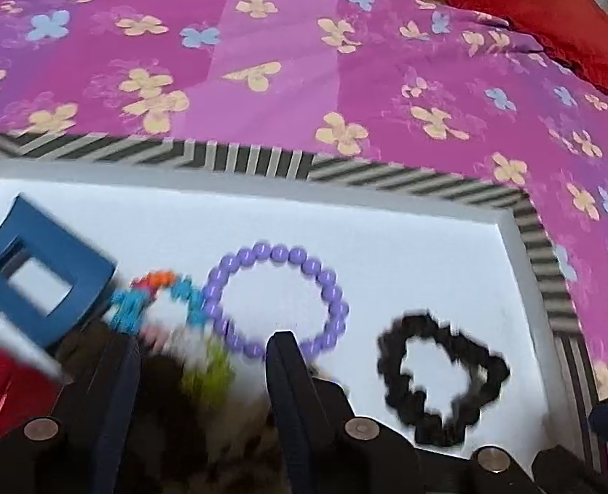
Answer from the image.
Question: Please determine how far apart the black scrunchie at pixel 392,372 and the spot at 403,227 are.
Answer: About 3.7 inches.

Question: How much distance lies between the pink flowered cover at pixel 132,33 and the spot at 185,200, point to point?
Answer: About 7.9 inches.

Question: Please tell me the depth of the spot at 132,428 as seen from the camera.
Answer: About 5.9 inches.

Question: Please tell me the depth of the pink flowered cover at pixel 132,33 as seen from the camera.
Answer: About 13.0 inches.

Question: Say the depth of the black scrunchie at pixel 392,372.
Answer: About 8.0 inches.

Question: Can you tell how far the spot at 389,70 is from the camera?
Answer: About 14.2 inches.

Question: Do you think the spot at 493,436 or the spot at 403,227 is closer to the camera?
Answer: The spot at 493,436.

